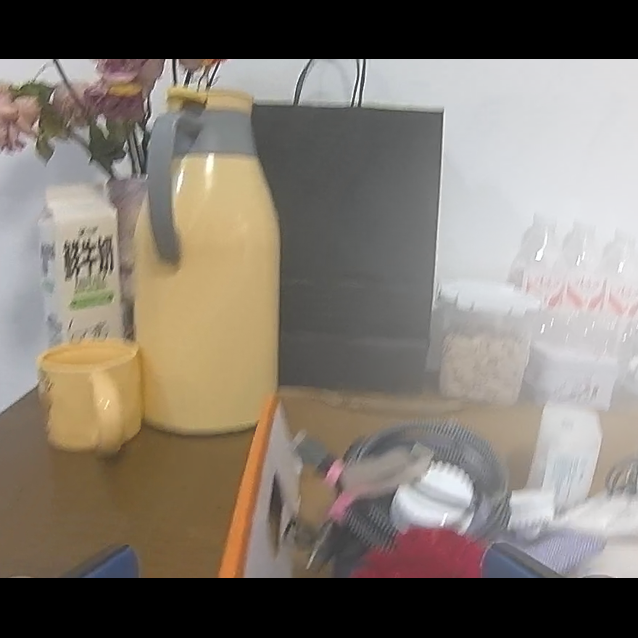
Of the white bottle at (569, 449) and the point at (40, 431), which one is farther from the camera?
point at (40, 431)
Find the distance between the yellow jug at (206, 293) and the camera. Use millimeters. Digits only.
452
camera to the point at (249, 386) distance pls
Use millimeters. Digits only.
488
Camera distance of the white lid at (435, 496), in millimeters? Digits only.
240
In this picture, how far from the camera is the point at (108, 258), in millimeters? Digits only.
545
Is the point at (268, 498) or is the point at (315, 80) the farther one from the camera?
point at (315, 80)
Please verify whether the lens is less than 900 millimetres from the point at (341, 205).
Yes
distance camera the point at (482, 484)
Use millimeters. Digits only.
252
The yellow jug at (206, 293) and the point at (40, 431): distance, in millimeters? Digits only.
208
